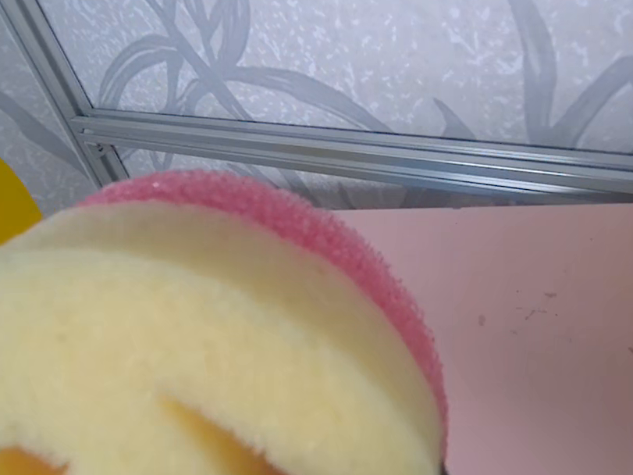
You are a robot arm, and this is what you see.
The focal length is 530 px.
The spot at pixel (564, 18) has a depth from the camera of 13 inches.
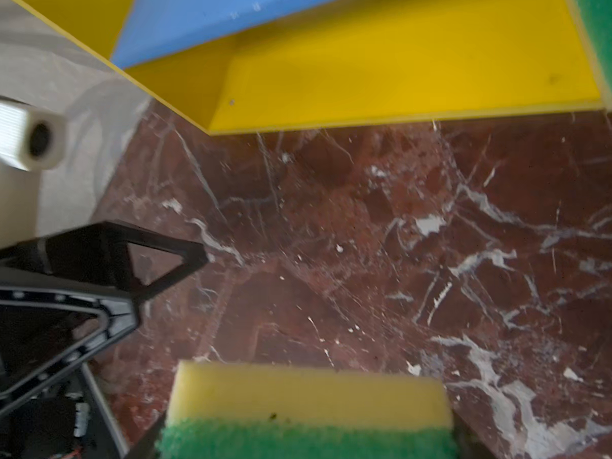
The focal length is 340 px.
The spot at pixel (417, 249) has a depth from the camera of 10 inches.
